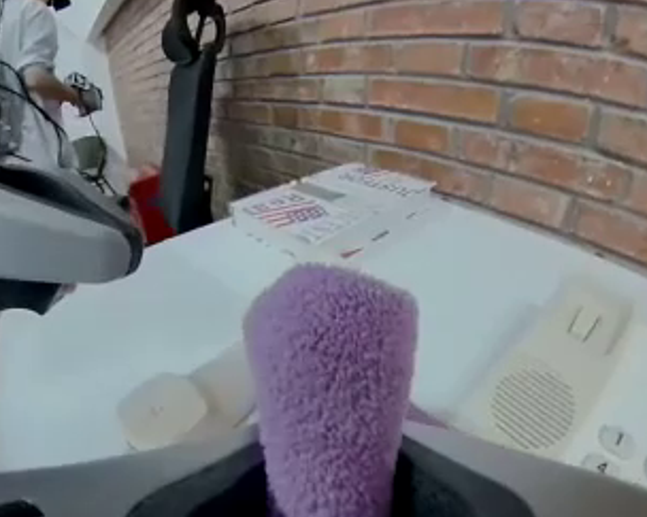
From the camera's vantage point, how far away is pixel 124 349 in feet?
0.81

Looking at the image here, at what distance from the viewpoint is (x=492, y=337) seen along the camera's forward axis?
0.24 meters

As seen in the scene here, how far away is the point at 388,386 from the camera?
2.70 inches

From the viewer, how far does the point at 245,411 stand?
186 millimetres

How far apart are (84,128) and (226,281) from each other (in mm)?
2900

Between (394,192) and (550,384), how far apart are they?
328 mm

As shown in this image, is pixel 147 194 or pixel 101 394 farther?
pixel 147 194

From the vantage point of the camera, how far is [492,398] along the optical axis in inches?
5.99

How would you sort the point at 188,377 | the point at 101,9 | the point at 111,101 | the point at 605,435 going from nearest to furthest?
the point at 605,435, the point at 188,377, the point at 101,9, the point at 111,101

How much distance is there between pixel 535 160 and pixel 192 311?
0.45m

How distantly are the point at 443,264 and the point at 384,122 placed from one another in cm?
31.2

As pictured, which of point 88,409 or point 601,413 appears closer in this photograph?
point 601,413

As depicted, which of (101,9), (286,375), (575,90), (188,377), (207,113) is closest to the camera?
(286,375)

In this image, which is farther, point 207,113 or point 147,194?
point 147,194

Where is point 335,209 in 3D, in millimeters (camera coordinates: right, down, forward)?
(14, -60, 388)

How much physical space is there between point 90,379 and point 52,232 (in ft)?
0.56

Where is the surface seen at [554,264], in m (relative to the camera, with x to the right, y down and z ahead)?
(0.274, 0.008, 0.330)

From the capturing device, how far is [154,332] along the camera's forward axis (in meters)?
0.26

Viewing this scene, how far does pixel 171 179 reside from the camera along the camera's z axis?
0.75m

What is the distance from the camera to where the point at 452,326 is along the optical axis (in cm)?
26.0

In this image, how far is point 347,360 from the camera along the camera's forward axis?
0.07 meters

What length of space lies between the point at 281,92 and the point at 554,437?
2.545 feet

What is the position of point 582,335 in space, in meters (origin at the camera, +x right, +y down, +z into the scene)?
(0.159, 0.048, 0.162)
